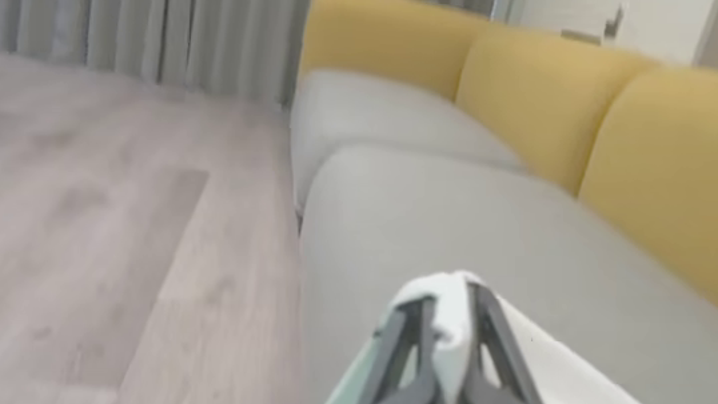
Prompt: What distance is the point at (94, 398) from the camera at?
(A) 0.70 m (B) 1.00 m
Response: B

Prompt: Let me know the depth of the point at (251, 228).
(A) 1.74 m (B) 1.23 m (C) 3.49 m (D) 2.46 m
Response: A

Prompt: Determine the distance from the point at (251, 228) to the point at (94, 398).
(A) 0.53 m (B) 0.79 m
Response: B

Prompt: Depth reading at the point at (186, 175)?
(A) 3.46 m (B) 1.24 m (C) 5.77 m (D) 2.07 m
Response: D

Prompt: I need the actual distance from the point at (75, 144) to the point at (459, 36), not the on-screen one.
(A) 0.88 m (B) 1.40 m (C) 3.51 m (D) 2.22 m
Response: B

